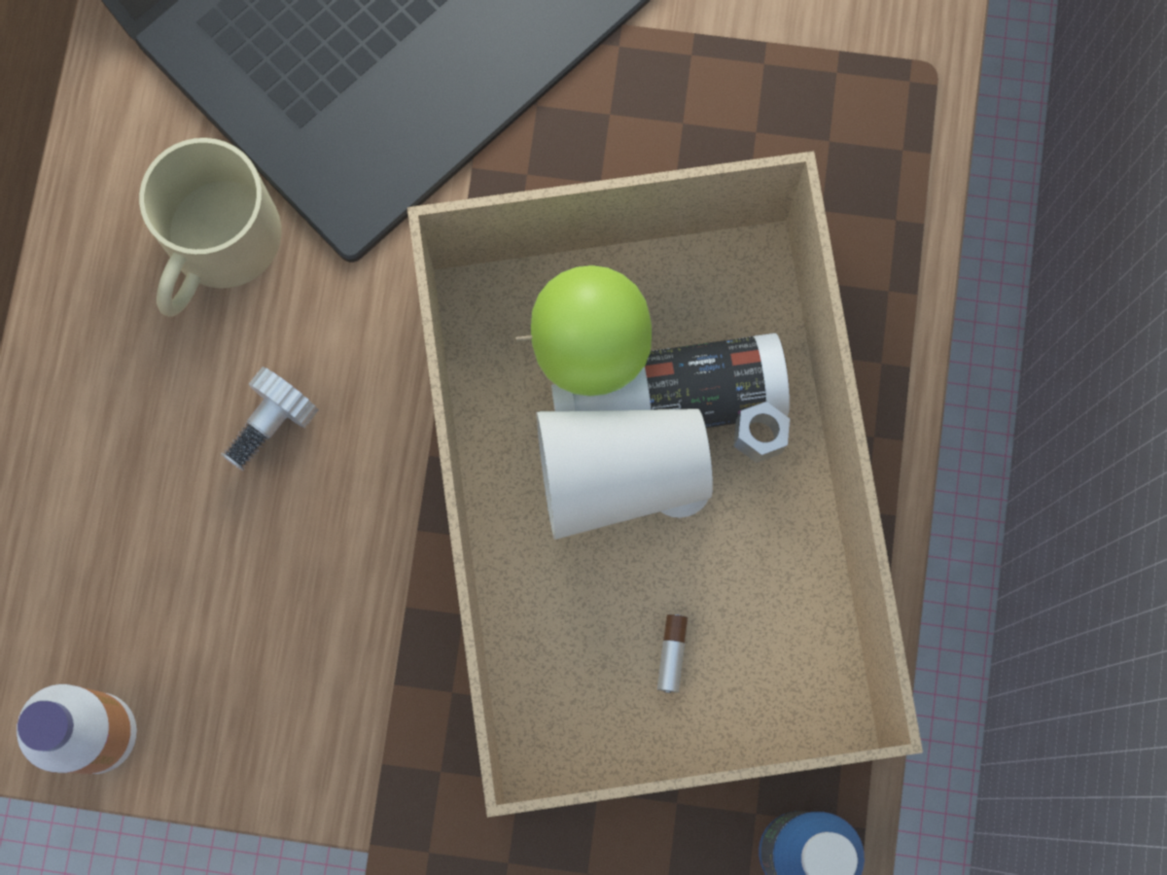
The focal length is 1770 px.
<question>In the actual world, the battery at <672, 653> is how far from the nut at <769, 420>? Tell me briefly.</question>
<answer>Just about 17 cm.</answer>
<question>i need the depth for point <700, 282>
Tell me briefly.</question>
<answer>123 cm or so.</answer>
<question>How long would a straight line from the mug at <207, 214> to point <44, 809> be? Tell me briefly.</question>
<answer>101 cm or so.</answer>
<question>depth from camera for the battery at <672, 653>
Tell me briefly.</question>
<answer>It's roughly 116 cm from the lens.</answer>
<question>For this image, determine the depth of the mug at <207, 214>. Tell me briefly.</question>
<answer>Roughly 124 cm from the viewpoint.</answer>
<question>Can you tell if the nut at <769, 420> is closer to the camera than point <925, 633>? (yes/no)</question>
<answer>Yes.</answer>
